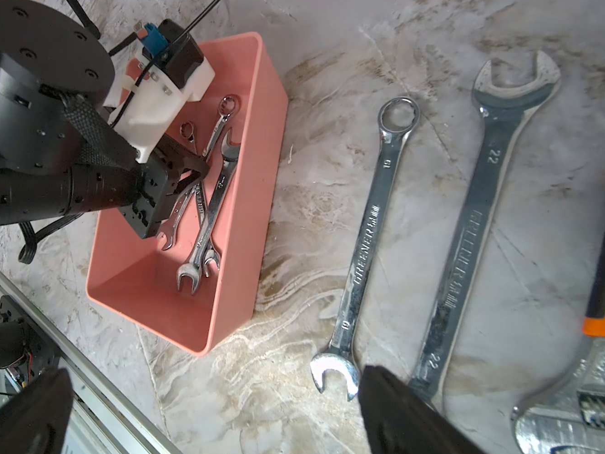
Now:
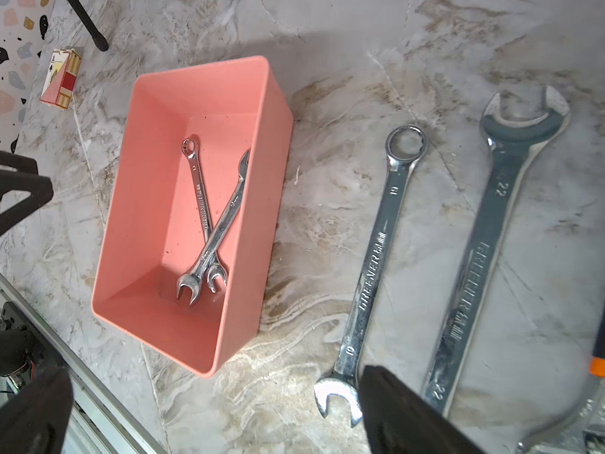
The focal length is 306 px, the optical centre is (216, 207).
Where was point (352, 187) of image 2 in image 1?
[345, 163]
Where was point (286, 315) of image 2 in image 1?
[281, 294]
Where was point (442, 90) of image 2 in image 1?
[433, 62]
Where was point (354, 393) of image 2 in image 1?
[350, 367]
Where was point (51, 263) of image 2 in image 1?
[47, 255]
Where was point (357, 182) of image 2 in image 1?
[350, 158]
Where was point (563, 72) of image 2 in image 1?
[553, 36]
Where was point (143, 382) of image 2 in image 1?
[141, 368]
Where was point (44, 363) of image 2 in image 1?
[42, 355]
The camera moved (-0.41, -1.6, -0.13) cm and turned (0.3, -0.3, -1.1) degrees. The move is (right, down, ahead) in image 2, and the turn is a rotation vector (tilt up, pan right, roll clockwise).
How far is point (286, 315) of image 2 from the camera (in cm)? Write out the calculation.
Match in image 1: (281, 294)
Lens distortion: small, but non-square pixels can throw off triangulation
Depth: about 28.1 cm
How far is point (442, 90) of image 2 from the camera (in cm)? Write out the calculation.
Match in image 1: (433, 62)
Lens distortion: small, but non-square pixels can throw off triangulation
Depth: about 23.8 cm
